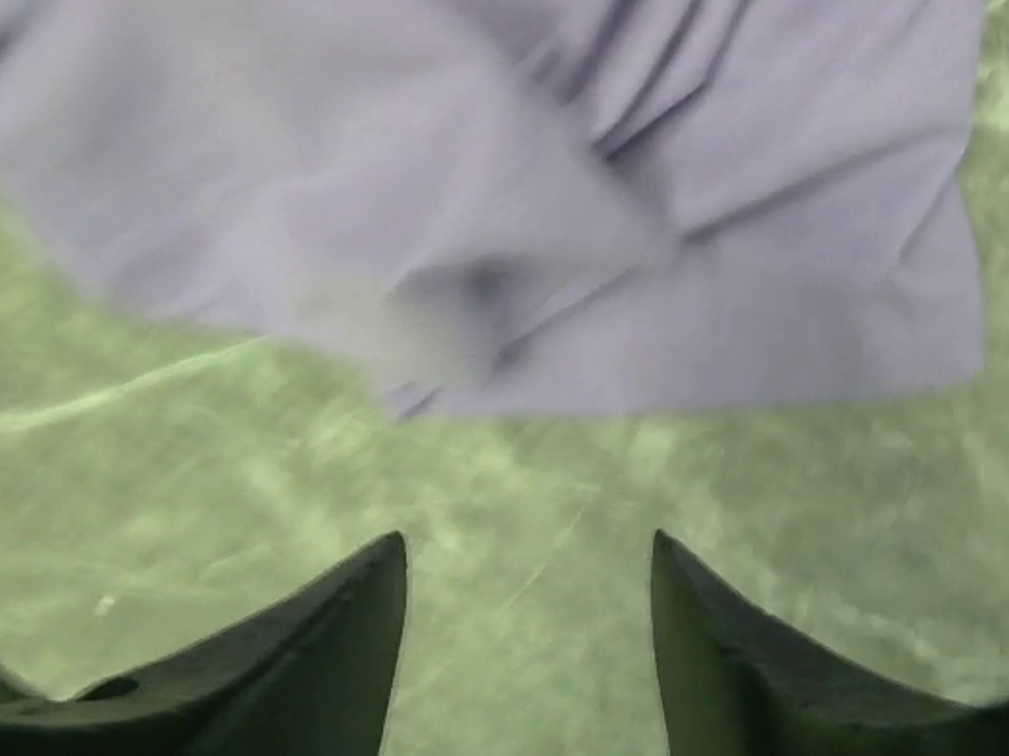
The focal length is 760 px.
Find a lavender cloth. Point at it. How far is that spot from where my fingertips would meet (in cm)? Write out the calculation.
Where the fingertips would meet: at (525, 552), depth ≈ 14.9 cm
Lavender cloth: at (522, 206), depth ≈ 16.5 cm
Forward = object depth − fingertip depth = 16.5 − 14.9 = 1.6 cm
Right of the fingertips ≈ -0.1 cm
Down from the fingertips ≈ -7.3 cm
Distance = √(forward² + right² + down²) = √(1.6² + (-0.1)² + (-7.3)²) = 7.5 cm
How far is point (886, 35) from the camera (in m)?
0.19
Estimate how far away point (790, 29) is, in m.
0.19
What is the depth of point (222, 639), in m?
0.09
